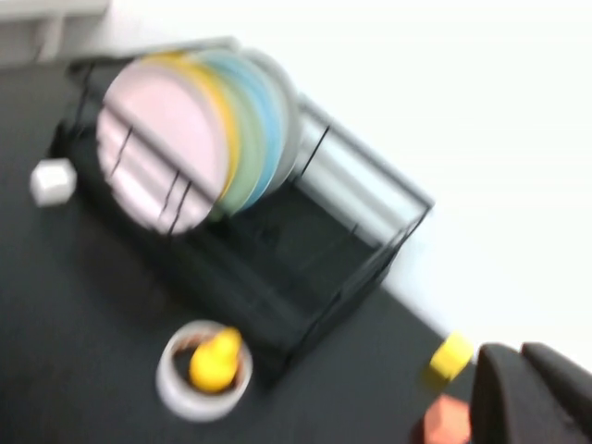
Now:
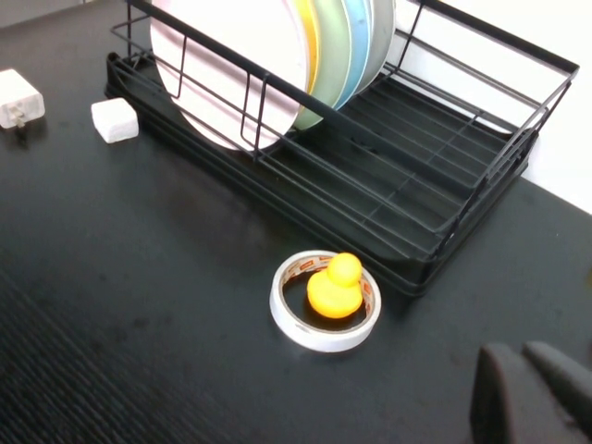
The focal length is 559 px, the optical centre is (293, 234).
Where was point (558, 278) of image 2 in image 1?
[392, 374]
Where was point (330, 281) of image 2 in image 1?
[212, 356]
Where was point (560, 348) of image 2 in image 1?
[381, 431]
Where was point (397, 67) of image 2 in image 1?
[299, 177]
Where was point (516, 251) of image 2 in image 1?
[365, 347]
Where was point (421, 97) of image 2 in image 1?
[315, 205]
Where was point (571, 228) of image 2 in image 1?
[410, 334]
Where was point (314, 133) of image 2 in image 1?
[222, 223]
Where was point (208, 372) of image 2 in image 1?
[97, 421]
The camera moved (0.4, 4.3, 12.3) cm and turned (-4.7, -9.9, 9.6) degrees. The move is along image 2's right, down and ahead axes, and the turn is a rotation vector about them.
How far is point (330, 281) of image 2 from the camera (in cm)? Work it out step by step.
Match in image 1: (212, 356)
Lens distortion: small
With the camera's turn undone = (212, 356) rotated by (4.7, 9.9, -9.6) degrees = (326, 312)
Disparity in y = 312 - 281 = 31 px
Pixels from centre = 312 - 234 = 78 px
Depth = (focal length × move down - pixels from centre × move ahead) / disparity = (559 × 4.3 - 78 × 12.3) / 31 = (2403.7 - 959.4) / 31 = 1444.3 / 31 = 46.6 cm
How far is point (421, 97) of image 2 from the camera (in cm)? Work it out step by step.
Match in image 1: (315, 205)
Lens distortion: small
With the camera's turn undone = (315, 205) rotated by (4.7, 9.9, -9.6) degrees = (404, 146)
Disparity in y = 146 - 97 = 49 px
Pixels from centre = 146 - 234 = -88 px
Depth = (focal length × move down - pixels from centre × move ahead) / disparity = (559 × 4.3 - (-88) × 12.3) / 49 = (2403.7 - (-1082.4)) / 49 = 3486.1 / 49 = 71.1 cm
